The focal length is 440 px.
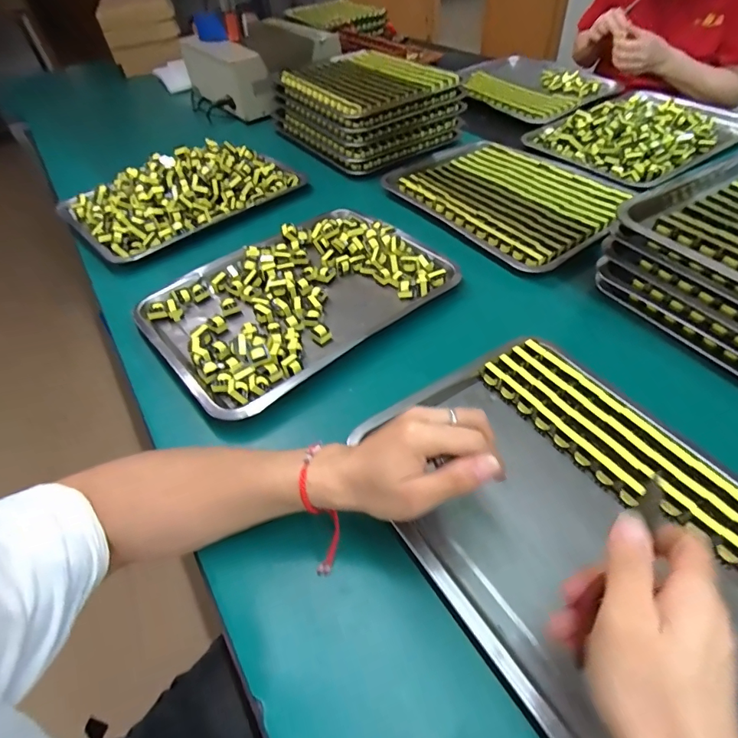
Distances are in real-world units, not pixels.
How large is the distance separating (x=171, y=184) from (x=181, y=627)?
78.1 centimetres

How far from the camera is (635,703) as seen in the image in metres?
0.200

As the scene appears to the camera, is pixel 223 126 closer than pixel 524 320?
No

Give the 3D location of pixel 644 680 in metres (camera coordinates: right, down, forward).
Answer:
(0.125, 0.142, 0.201)

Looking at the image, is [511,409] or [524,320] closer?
[511,409]

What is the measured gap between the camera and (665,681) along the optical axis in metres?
0.197

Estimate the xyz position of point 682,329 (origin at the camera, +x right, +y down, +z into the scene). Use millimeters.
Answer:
(372, -47, 524)

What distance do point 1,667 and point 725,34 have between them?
161.5cm

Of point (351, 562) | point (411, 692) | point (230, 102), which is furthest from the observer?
point (230, 102)

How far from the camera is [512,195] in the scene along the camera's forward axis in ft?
2.423

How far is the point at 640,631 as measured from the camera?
0.209 metres

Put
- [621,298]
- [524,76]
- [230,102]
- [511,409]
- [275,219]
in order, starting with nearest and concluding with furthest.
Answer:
[511,409] → [621,298] → [275,219] → [230,102] → [524,76]

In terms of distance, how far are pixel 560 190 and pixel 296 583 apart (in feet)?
2.301

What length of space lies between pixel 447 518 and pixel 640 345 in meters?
0.367

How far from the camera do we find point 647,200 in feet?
1.731

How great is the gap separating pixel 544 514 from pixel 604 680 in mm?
218

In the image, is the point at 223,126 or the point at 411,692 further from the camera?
the point at 223,126

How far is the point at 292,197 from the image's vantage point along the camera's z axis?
32.47 inches

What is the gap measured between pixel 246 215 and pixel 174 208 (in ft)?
0.381

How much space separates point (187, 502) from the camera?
0.350 m

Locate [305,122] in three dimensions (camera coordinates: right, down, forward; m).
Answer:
(-0.136, -0.524, 0.940)

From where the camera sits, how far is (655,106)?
2.941ft

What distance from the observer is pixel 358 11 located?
1.523 metres
